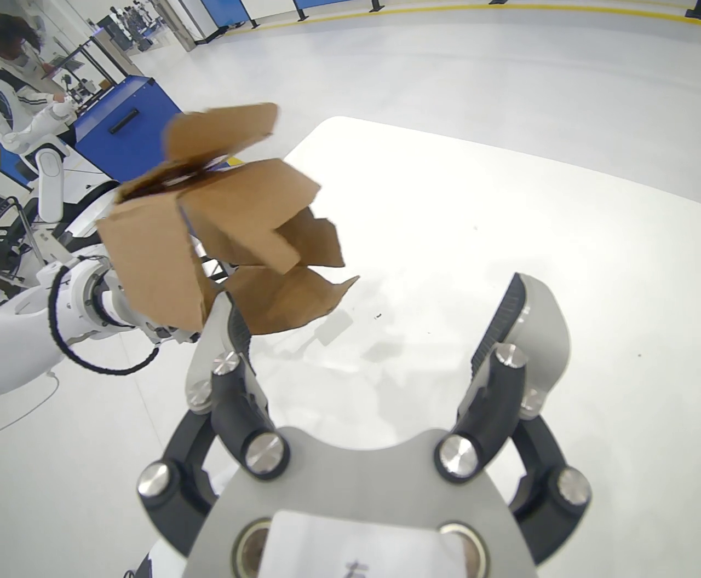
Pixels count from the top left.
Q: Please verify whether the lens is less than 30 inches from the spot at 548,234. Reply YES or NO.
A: YES
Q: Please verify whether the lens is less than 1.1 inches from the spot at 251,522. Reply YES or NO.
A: NO
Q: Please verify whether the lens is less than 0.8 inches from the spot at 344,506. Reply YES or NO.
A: NO
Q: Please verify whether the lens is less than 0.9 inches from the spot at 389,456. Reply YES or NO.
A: NO
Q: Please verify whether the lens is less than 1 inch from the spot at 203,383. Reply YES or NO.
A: NO
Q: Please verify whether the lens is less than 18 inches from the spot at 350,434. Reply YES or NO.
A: YES
